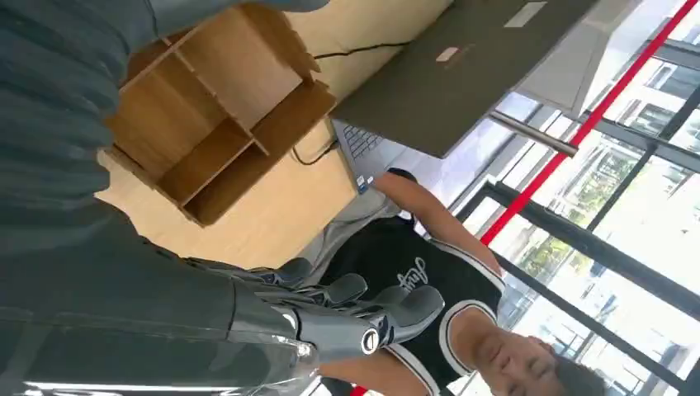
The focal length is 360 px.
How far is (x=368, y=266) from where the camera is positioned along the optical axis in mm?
988

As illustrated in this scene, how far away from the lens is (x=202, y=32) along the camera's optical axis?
340mm

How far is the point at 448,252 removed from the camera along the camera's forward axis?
3.340ft

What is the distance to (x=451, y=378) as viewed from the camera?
0.877 m

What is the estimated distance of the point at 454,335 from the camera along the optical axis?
2.855 ft

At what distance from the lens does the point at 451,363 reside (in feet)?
2.840

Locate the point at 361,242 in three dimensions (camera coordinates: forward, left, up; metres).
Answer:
(1.050, -0.031, -0.124)

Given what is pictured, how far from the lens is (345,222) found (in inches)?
41.96

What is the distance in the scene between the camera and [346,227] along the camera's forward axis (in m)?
1.073

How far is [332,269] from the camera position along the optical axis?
3.364ft
